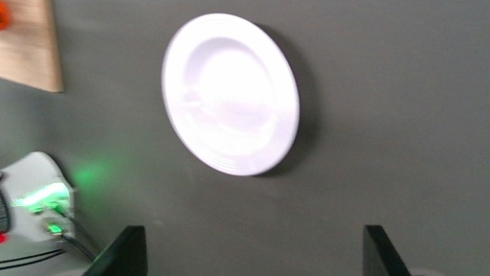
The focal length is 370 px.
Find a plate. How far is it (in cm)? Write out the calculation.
Position in the image: (229, 86)
Endpoints: (193, 20), (267, 169)
Span in the image = sqrt((267 - 193)^2 + (169 - 20)^2) = 166 px
Actual span: about 21.7 cm
Depth = focal length * actual span / span in the image = 370 * 21.7 / 166 = 48.4 cm
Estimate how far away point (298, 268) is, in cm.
54.8
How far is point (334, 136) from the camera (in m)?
0.463
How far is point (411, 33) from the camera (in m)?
0.388
